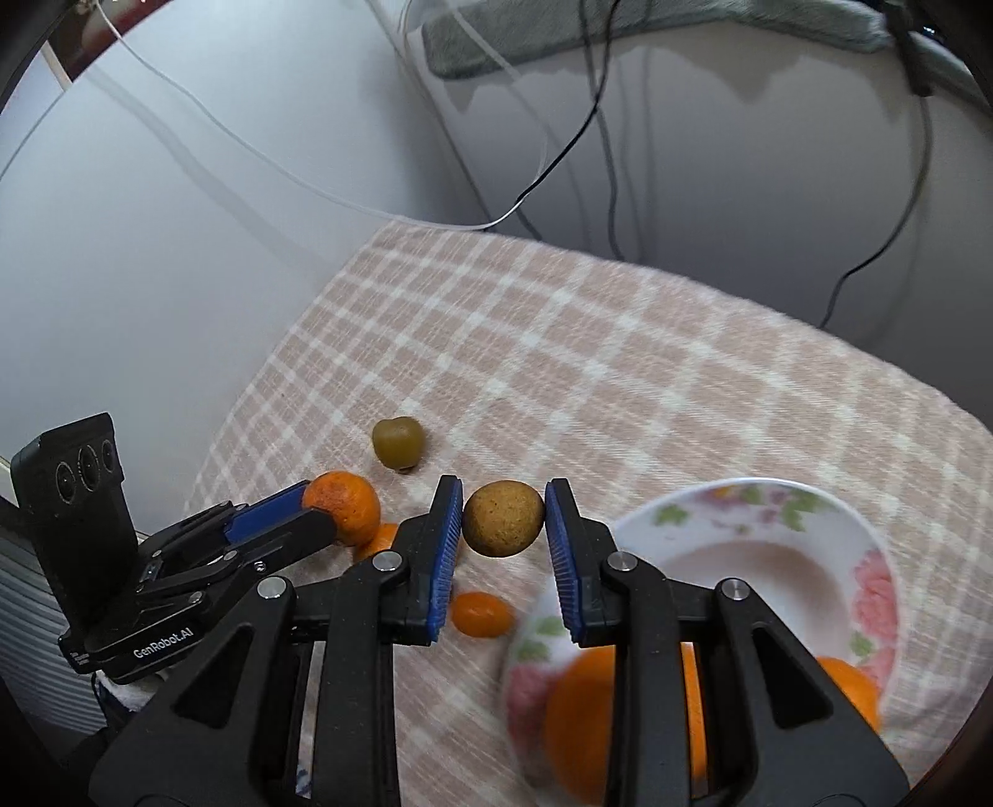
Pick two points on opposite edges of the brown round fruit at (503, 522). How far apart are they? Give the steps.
True size ≈ 2.6 cm
Opposite edges: (503, 480), (503, 557)
Size in the image = 557 − 480 = 77 px
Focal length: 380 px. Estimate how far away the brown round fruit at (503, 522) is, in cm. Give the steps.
Depth = focal length × true size / size in the image = 380 × 2.6 / 77 = 12.8 cm
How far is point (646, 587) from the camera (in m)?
0.069
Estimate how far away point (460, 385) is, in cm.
24.6
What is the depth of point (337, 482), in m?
0.162
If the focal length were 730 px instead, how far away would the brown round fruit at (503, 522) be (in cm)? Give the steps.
Depth = focal length × true size / size in the image = 730 × 2.6 / 77 = 24.6 cm
